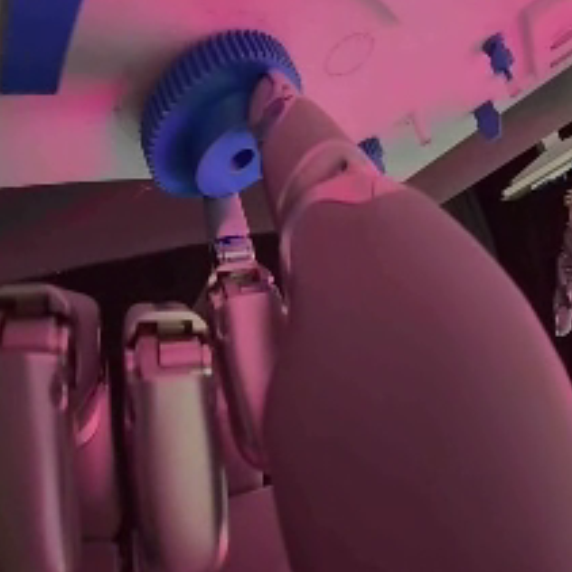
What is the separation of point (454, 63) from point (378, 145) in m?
0.069

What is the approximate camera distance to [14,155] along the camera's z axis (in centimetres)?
10.6

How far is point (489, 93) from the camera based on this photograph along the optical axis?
238 mm

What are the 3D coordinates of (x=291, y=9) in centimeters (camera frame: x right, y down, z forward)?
(0.1, -7.0, 10.3)

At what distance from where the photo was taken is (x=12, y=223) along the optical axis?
0.467ft

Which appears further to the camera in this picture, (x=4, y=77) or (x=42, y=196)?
(x=42, y=196)

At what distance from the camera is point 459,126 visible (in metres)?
0.283

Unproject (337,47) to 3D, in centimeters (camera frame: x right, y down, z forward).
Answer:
(1.9, -7.5, 13.1)

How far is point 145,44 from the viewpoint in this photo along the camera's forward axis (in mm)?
93

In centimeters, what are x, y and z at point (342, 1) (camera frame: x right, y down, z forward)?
(1.8, -7.7, 10.7)

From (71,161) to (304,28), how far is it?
97mm

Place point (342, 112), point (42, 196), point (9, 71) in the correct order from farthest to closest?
point (342, 112) > point (42, 196) > point (9, 71)

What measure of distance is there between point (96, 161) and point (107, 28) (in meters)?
0.061

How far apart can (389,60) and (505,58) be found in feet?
0.244

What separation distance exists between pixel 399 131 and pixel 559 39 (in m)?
0.124

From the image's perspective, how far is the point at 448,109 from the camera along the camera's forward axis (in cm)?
23.9

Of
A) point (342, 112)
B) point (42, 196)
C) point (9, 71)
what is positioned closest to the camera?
point (9, 71)

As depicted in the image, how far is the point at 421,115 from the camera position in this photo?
0.230m

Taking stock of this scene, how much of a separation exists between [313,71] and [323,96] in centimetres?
2.2

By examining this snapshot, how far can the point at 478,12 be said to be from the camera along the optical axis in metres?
0.135

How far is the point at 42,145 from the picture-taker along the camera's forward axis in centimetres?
10.9

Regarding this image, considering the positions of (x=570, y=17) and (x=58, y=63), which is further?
(x=570, y=17)

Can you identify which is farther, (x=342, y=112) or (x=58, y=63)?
(x=342, y=112)
